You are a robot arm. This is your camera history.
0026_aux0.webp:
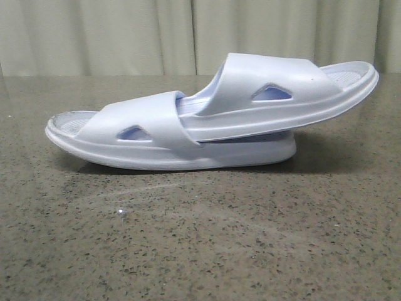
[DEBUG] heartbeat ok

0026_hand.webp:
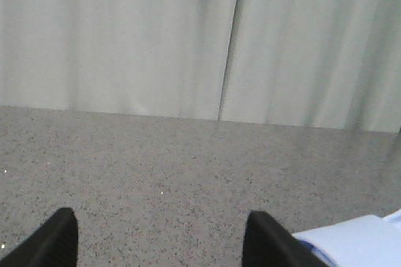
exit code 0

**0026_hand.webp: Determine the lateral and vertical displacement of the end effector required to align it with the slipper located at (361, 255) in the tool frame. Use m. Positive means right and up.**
[0.143, -0.113]

